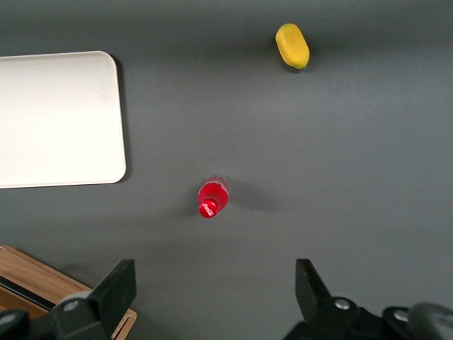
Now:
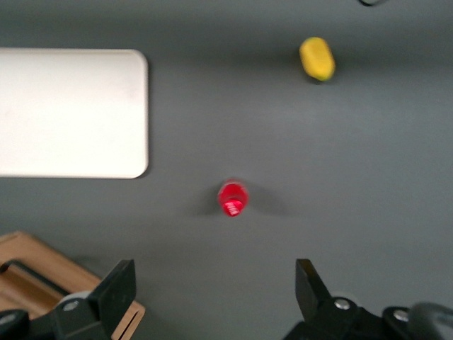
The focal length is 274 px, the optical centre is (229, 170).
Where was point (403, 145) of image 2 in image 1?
[389, 130]
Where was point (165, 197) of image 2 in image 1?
[148, 201]
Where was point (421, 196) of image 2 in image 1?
[411, 181]
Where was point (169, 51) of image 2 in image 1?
[139, 49]
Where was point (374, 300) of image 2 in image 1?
[368, 290]
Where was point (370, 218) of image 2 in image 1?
[359, 207]
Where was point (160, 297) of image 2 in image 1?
[151, 301]
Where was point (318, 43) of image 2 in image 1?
[293, 30]
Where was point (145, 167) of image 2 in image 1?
[124, 171]
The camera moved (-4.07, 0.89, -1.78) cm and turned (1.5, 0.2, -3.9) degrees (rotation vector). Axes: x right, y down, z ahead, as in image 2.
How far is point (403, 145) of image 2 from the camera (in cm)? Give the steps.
Same point in image 1: (389, 130)
Lens distortion: small
With the camera's turn undone = (389, 130) rotated by (-1.5, -0.2, 3.9) degrees = (389, 148)
Parallax in x = 389 - 403 = -14 px
Pixels from centre = 389 - 229 = 160 px
Depth = (focal length · move right - pixels from centre · move ahead) / parallax = (274 · (-4.07) - 160 · (-1.78)) / (-14) = (-1115.18 - (-284.8)) / (-14) = -830.38 / (-14) = 59.3 cm
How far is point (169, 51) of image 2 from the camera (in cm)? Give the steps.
Same point in image 1: (139, 49)
Lens distortion: small
With the camera's turn undone = (139, 49) rotated by (-1.5, -0.2, 3.9) degrees = (147, 52)
Parallax in x = 147 - 169 = -22 px
Pixels from centre = 147 - 229 = -82 px
Depth = (focal length · move right - pixels from centre · move ahead) / parallax = (274 · (-4.07) - (-82) · (-1.78)) / (-22) = (-1115.18 - 145.96) / (-22) = -1261.14 / (-22) = 57.3 cm
